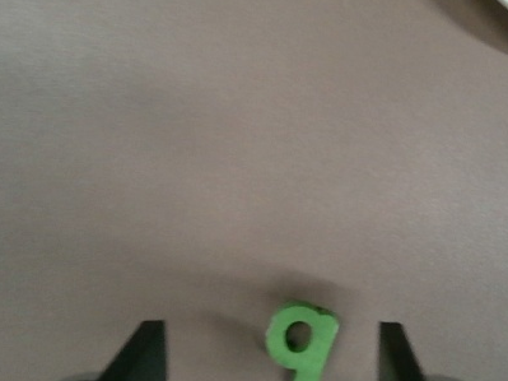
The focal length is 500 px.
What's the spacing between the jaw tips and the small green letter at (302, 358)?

roughly 2 centimetres

